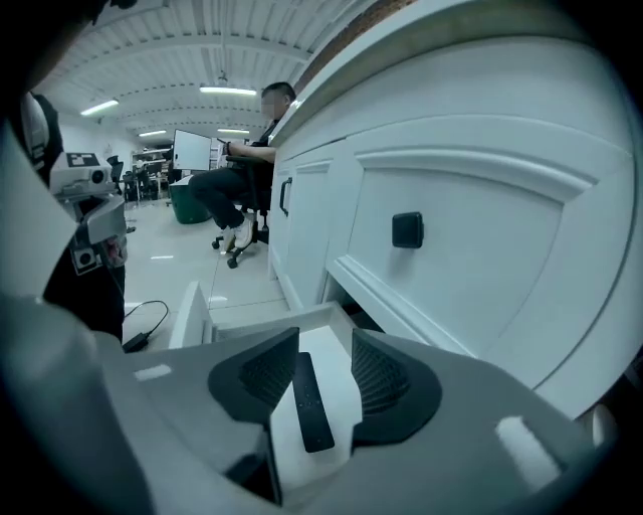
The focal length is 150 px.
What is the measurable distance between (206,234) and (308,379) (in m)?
1.782

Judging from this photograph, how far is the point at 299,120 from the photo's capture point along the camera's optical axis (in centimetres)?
32.6

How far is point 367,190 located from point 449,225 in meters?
0.103

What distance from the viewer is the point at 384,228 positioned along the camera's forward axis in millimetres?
154

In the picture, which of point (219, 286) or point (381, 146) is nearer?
point (381, 146)

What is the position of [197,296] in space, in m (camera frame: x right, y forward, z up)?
(-0.174, 0.171, -0.058)

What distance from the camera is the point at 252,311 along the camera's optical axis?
689 mm

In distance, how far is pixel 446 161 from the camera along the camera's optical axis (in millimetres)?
86

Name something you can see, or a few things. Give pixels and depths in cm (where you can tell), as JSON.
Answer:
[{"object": "remote control", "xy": [312, 403]}, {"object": "drawer", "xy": [191, 312], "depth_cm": 14.2}]

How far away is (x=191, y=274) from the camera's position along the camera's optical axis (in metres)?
0.836

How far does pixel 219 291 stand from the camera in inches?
29.87

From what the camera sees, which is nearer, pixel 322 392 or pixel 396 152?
pixel 396 152

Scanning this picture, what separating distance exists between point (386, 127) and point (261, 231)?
123.7 centimetres

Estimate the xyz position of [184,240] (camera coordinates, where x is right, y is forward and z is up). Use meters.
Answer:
(-1.410, 1.224, 0.142)

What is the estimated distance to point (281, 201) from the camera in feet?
1.665

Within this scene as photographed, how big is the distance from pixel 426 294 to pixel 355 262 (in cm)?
10.3

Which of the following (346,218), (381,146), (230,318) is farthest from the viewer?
(230,318)

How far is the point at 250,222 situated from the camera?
1.096 meters
